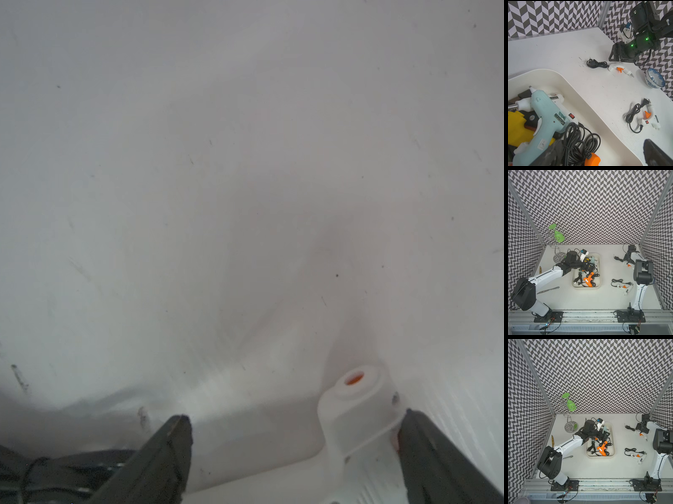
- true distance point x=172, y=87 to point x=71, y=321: 9.5 centimeters
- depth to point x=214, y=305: 10.8 centimeters
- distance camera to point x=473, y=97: 10.1 centimeters
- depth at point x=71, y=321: 11.4 centimeters
